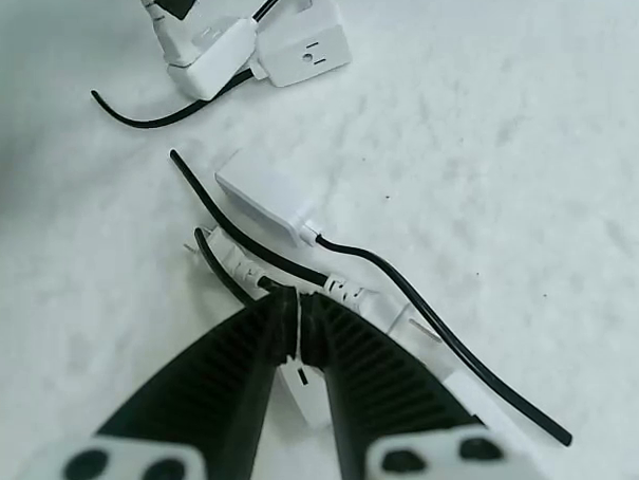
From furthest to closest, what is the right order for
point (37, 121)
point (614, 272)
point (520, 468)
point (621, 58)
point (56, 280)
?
point (37, 121) > point (56, 280) > point (621, 58) > point (614, 272) > point (520, 468)

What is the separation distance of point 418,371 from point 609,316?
0.12 meters

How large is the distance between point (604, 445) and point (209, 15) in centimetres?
31.4

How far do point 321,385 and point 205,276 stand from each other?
87 mm

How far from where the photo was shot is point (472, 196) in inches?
8.54

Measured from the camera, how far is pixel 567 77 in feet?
0.76

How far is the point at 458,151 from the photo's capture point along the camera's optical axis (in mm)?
228

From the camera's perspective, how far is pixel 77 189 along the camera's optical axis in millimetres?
277

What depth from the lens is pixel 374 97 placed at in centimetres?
25.3

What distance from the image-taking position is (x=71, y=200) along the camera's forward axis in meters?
0.28

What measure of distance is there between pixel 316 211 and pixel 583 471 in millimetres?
149

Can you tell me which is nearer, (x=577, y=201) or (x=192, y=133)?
(x=577, y=201)

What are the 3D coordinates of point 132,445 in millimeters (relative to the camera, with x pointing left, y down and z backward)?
(29, 32, -76)

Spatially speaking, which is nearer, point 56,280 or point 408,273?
point 408,273

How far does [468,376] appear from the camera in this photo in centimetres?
16.9

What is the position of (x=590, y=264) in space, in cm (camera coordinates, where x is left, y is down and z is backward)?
(-11.1, 1.0, -19.3)

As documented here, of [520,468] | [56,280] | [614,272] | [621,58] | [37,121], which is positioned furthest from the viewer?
[37,121]

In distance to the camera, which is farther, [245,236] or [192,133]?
[192,133]

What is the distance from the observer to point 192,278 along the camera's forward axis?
23.5cm

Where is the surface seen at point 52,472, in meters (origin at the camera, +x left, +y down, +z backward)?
(0.039, 0.034, -0.070)

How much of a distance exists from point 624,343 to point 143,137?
26.1cm

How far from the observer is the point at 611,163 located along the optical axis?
0.683 ft

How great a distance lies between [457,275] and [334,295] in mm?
54
